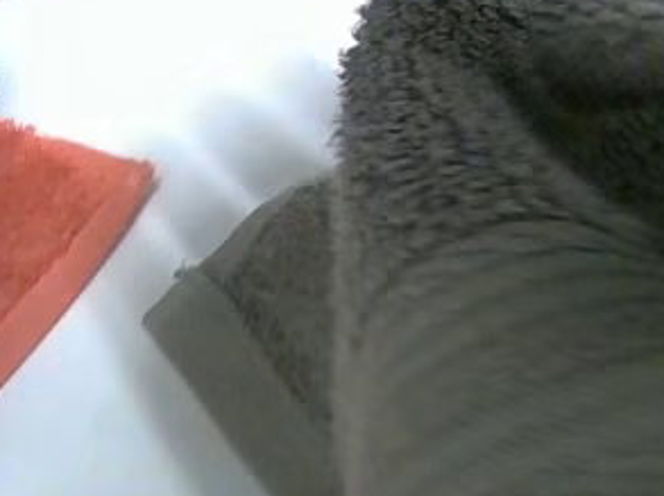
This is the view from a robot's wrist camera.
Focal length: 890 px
**Compare the surface at x=239, y=440 with the surface at x=14, y=424: which one is closer to the camera?**
Comparing the surface at x=239, y=440 and the surface at x=14, y=424, the smaller distance from the camera belongs to the surface at x=239, y=440.

**From the camera, how far is the surface at x=173, y=53? Round it.**
The depth of the surface at x=173, y=53 is 31 centimeters.

**How far away does the surface at x=132, y=345 sit from the point where this was shot? Round it.**
The surface at x=132, y=345 sits 22 centimeters from the camera.

**I'm trying to figure out if the surface at x=16, y=218 or the surface at x=121, y=397 is closer to the camera. Which?**
In this photo, of the surface at x=16, y=218 and the surface at x=121, y=397, the one closer to the camera is the surface at x=121, y=397.

**Next, the distance between the surface at x=16, y=218 and the surface at x=132, y=345. Round it.**
The 3D distance between the surface at x=16, y=218 and the surface at x=132, y=345 comes to 7 centimeters.

**please estimate depth for the surface at x=44, y=236
Round it.**
The camera's distance to the surface at x=44, y=236 comes out to 26 centimeters.

